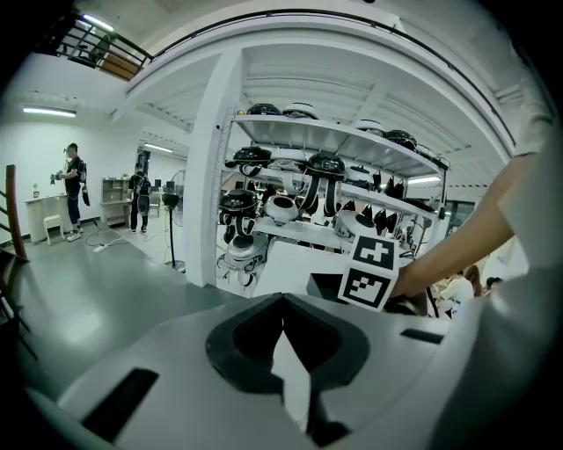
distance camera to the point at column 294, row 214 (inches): 43.4
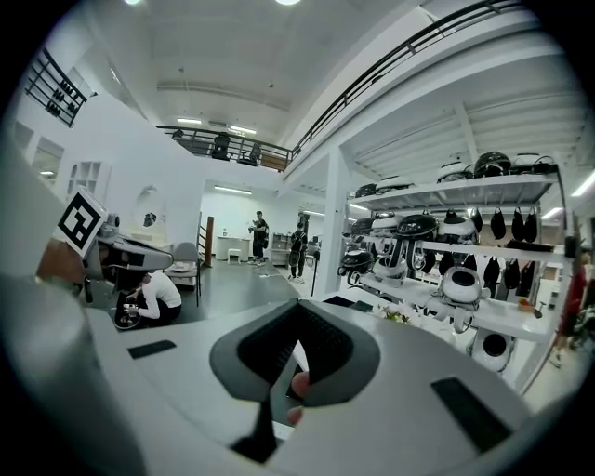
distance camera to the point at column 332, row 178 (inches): 70.0
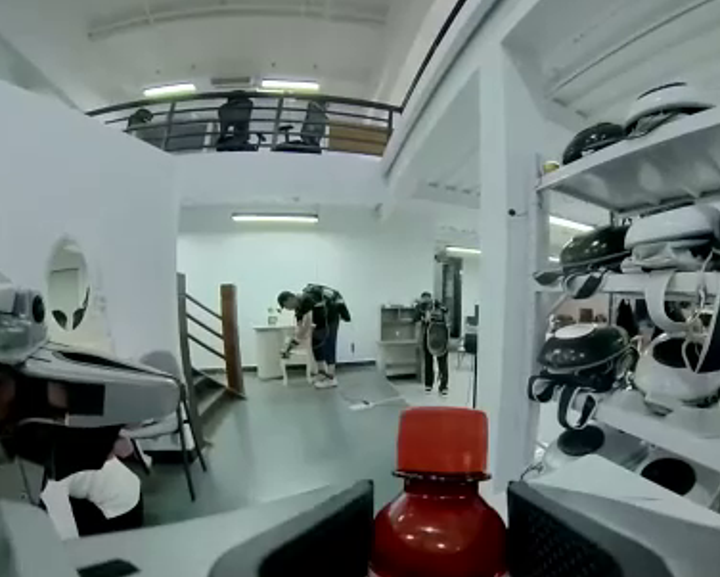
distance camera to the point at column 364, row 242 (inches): 190.7
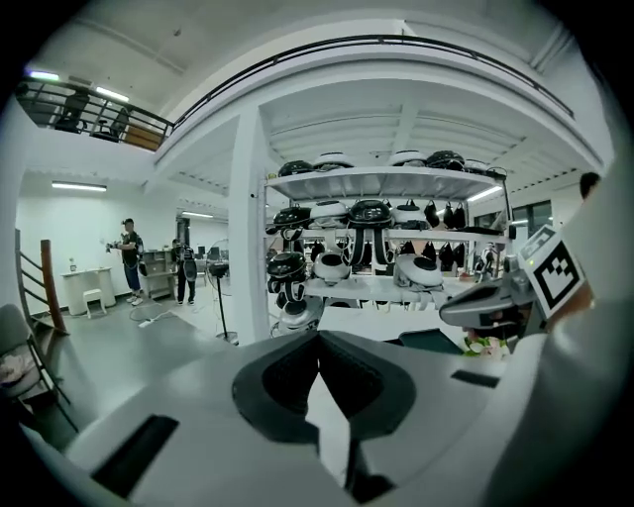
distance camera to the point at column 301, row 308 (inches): 46.6
